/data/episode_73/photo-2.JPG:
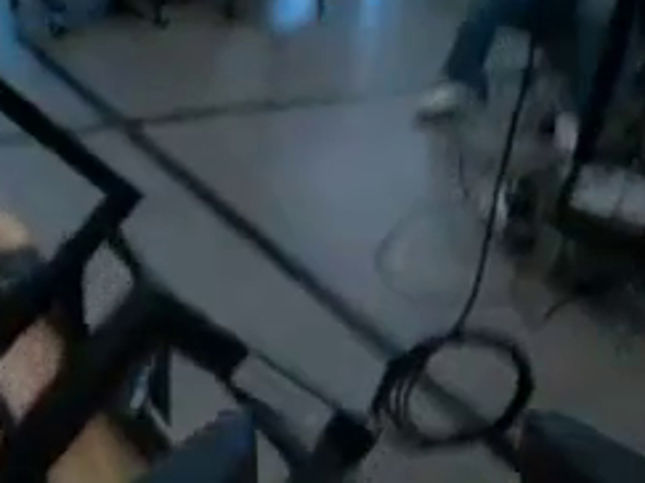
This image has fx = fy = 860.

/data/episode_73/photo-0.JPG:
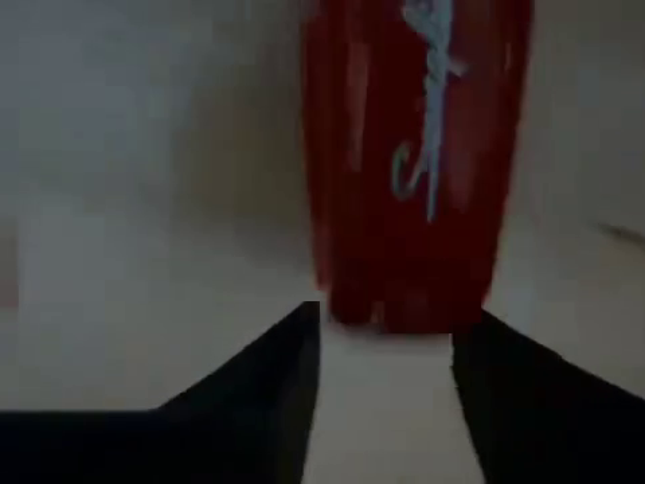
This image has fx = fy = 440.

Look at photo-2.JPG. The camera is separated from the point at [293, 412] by thirty-five centimetres.
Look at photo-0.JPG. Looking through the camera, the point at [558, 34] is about eleven centimetres away.
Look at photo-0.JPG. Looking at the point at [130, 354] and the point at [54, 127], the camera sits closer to the point at [54, 127].
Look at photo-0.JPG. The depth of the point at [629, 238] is thirteen centimetres.
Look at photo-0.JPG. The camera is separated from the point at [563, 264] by fourteen centimetres.
